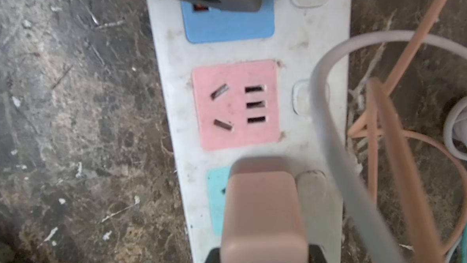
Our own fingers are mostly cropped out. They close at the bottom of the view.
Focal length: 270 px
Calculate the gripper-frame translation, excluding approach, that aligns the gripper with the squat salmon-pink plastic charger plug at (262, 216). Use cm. left: 0.0; up: 2.3
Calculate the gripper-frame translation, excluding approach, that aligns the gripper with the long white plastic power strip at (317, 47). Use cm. right: 2.2; up: 6.0
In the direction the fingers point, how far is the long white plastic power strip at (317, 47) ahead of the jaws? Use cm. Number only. 4.5
